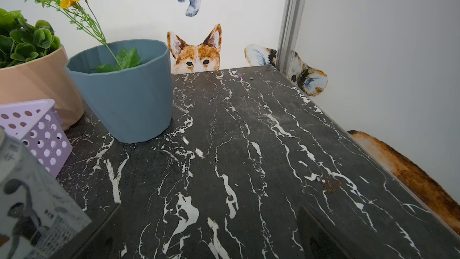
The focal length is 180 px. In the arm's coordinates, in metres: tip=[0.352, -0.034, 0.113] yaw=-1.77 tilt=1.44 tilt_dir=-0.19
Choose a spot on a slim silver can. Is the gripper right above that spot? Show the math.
Slim silver can: at (24, 215)
Spot straight below the gripper: below the image
Error right in the image ≈ -0.096 m
Error up in the image ≈ -0.005 m (measured parallel to the ground, though from here the point appears above the landing spot)
Image right, in the arm's axes = (cos(yaw), sin(yaw)) = (cos(-1.77), sin(-1.77)) = (-0.198, -0.980)
Image up, in the arm's axes = (-sin(yaw), cos(yaw)) = (0.980, -0.198)
Move = error right × image right + error up × image up = -0.096 × (-0.198, -0.980) + (-0.005) × (0.980, -0.198) = (0.014, 0.095) m
Target = tip + move = (0.352, -0.034) + (0.014, 0.095) = (0.366, 0.061) m
Length of the move = √(0.014² + 0.095²) = 0.096 m
Lined up (within 0.02 m)? 0.096 ≥ 0.02, so no
